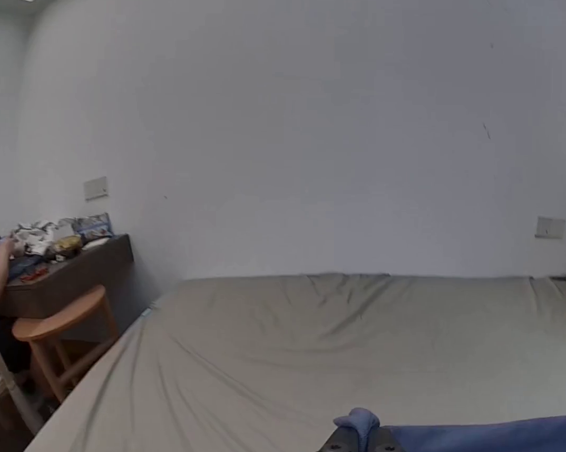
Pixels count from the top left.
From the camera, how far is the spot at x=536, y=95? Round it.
0.91 m.
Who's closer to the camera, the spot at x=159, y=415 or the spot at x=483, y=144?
The spot at x=159, y=415.
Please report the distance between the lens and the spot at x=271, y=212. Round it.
1.25 m.
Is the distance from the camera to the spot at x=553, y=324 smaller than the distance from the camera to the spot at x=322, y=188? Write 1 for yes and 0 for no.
1
